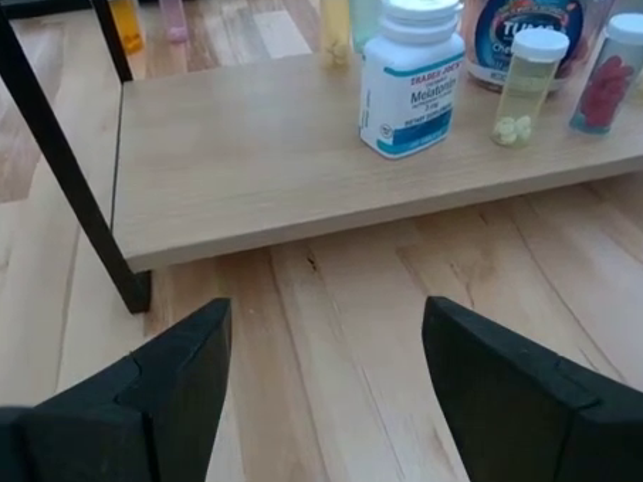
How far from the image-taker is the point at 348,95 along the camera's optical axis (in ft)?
1.087

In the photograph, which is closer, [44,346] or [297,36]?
[44,346]

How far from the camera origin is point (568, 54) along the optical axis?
0.985 feet

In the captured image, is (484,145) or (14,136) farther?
(14,136)

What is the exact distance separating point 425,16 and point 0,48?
0.589 feet

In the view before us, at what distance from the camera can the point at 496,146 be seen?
0.285 metres

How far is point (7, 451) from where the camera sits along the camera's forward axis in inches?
1.37

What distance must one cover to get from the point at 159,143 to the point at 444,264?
0.196 meters

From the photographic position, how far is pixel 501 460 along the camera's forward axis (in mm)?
76

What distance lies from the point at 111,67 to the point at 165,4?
8.9cm

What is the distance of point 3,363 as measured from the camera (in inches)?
9.24

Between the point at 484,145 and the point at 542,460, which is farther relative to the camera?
the point at 484,145

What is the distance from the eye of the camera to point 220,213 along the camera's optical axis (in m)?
0.247

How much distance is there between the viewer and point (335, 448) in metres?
0.207

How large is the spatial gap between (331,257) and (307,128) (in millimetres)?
87

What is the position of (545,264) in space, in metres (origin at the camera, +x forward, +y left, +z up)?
(0.280, -0.132, -0.014)

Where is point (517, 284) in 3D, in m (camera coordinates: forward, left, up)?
(0.270, -0.111, -0.025)
